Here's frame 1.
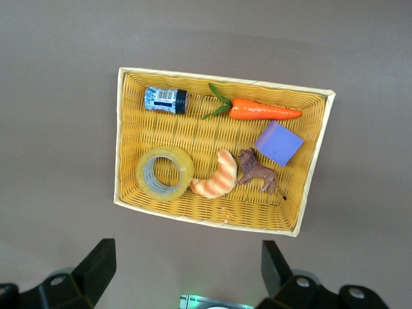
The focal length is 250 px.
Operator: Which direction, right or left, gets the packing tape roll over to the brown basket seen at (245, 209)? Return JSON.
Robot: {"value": "right"}
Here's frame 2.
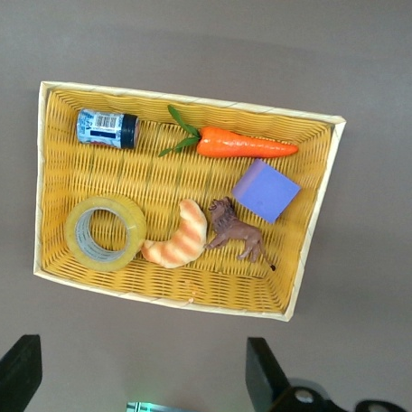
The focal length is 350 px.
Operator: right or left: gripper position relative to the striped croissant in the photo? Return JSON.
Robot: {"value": "left"}
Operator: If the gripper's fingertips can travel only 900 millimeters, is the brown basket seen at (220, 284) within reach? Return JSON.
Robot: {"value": true}
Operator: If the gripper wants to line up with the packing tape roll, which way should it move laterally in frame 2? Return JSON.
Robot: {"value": "left"}
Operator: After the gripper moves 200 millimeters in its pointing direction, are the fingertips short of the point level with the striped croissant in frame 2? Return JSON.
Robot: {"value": true}
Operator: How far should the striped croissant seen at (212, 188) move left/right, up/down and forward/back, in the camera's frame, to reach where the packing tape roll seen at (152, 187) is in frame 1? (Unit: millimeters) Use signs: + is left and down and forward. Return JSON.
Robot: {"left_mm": 126, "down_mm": -3, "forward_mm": 0}
